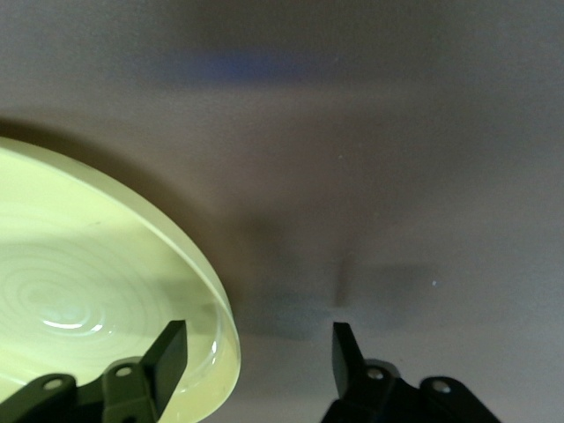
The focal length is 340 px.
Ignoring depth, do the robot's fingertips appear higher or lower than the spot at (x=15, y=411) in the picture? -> higher
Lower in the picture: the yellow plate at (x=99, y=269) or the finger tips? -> the finger tips
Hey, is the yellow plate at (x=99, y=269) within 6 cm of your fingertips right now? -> no
